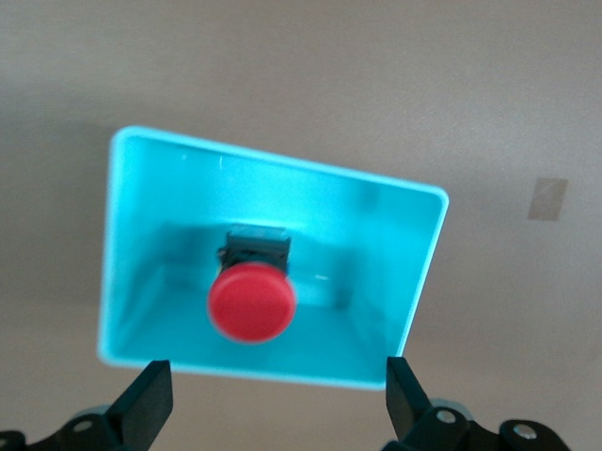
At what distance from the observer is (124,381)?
0.254 m

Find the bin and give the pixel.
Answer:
(282, 163)

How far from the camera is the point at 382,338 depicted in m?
0.209

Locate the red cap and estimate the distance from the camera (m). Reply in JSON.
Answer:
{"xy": [251, 302], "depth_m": 0.161}

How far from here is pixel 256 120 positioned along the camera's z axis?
0.216 metres

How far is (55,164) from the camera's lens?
210 mm

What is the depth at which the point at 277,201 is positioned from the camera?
23.4 centimetres

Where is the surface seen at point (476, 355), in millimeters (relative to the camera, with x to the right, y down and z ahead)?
(135, 99, 283)

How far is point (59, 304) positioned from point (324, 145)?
7.81 inches

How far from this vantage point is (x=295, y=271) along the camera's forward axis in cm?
24.9

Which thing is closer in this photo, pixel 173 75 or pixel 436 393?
pixel 173 75

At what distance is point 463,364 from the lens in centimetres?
28.4

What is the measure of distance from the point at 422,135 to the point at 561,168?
0.103 metres

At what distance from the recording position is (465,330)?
0.275m

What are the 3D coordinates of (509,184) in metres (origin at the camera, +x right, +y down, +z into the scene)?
(0.139, -0.031, 0.245)

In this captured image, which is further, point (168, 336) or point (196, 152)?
point (196, 152)

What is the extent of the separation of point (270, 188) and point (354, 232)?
63 mm

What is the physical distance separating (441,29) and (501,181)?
0.345 feet

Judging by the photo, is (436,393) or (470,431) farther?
(436,393)
